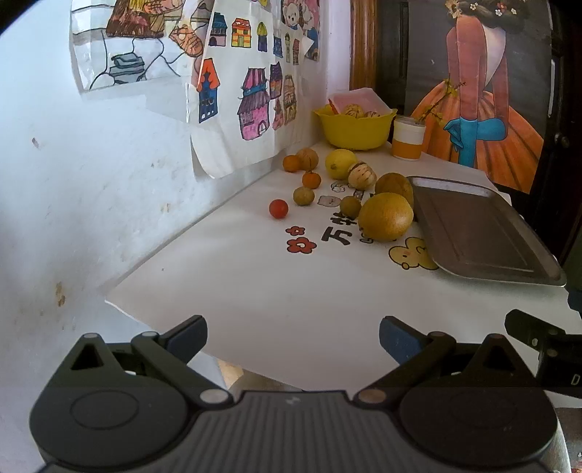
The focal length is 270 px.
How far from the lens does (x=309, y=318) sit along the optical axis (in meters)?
0.201

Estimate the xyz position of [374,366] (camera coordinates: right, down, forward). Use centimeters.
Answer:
(5.6, 7.7, 16.5)

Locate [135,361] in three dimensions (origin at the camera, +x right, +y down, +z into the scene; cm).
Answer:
(-5.7, 3.9, 7.9)

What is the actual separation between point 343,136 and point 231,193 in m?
0.357

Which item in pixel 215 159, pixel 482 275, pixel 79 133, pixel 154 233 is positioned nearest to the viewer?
pixel 79 133

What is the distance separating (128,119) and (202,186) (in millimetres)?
139

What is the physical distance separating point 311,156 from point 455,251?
31.3cm

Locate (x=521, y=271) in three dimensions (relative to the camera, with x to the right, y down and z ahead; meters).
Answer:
(0.279, 0.023, 0.240)

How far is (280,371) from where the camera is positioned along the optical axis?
0.533 ft

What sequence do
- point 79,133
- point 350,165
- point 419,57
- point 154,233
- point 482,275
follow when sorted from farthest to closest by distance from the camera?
point 419,57 → point 350,165 → point 154,233 → point 482,275 → point 79,133

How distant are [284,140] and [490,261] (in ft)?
1.364

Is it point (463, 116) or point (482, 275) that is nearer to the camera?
point (482, 275)

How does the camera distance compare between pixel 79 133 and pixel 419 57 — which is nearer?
pixel 79 133

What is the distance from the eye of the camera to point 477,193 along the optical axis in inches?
16.92

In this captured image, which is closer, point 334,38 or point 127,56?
point 127,56

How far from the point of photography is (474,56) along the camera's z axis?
0.592 metres

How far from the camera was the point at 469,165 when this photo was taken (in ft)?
2.717

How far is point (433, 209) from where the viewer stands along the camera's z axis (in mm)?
375

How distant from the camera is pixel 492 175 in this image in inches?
31.62

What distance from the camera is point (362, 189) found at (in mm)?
417

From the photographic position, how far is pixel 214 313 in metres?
0.200

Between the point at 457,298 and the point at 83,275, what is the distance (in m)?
0.338

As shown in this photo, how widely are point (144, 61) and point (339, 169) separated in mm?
335
